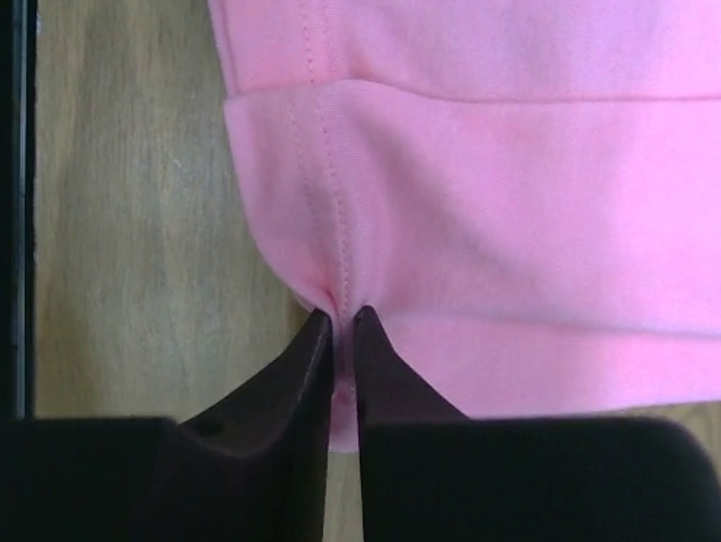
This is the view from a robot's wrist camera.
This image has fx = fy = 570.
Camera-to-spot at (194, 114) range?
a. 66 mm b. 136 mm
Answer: b.
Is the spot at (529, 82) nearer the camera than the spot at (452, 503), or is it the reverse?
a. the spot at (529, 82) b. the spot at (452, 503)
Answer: b.
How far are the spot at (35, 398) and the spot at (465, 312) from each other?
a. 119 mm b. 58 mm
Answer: a.
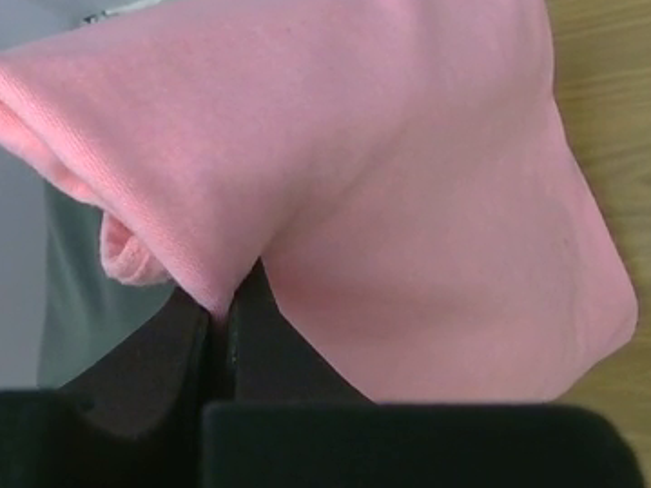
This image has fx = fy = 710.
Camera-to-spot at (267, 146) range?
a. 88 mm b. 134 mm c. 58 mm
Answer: b.
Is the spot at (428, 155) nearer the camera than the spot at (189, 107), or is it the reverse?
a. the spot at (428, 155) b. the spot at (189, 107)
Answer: b.
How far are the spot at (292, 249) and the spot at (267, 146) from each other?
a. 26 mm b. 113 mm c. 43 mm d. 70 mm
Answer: a.
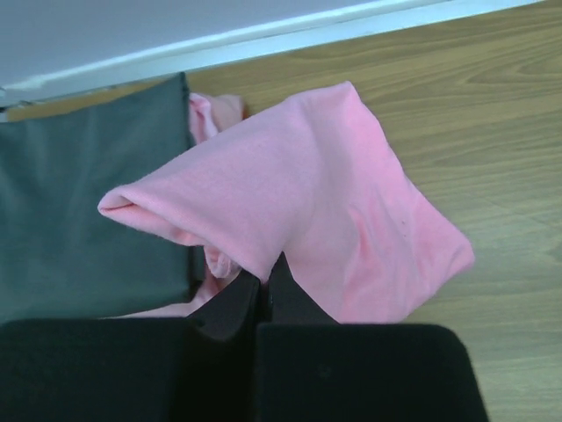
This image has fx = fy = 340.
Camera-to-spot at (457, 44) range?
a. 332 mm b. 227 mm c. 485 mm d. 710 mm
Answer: a.
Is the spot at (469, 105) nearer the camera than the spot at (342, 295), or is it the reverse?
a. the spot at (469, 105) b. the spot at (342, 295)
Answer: b.
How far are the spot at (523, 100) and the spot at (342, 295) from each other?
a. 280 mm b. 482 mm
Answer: a.
